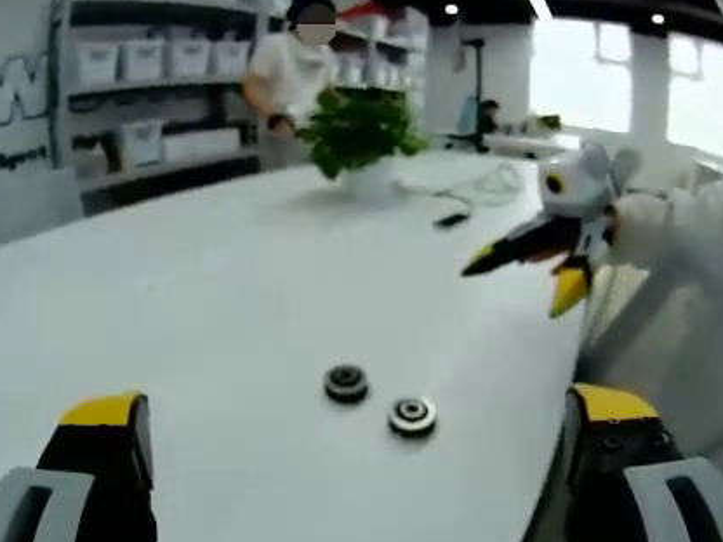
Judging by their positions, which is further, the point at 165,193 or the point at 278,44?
the point at 165,193

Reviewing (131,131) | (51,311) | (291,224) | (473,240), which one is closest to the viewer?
(51,311)

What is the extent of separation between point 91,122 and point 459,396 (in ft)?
9.10

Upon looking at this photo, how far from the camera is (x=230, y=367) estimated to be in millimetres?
381

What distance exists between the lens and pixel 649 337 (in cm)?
28.7

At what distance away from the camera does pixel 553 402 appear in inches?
12.78

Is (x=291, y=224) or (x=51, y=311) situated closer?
(x=51, y=311)

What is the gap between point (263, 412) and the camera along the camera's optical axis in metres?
0.33

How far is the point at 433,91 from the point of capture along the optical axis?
504.7cm

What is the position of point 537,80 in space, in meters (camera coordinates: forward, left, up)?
(4.351, -2.578, 2.643)

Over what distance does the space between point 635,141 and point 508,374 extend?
209.03 inches

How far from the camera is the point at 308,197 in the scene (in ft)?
3.42

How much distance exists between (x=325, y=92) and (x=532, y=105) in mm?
4810

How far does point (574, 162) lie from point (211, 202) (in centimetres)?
94.5

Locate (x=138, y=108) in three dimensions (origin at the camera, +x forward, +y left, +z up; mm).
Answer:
(2165, 1657, 1148)

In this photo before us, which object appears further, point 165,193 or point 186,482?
point 165,193

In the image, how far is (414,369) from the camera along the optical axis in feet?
1.27

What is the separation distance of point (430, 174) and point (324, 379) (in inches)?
45.24

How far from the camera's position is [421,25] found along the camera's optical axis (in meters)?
4.16

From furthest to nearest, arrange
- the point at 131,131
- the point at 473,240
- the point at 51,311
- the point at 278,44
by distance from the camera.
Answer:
the point at 131,131 > the point at 278,44 > the point at 473,240 > the point at 51,311

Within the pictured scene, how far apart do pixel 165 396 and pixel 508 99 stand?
559.0cm

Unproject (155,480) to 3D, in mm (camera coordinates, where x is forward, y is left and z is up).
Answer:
(236, 166, -180)

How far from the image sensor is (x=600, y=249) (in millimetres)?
306
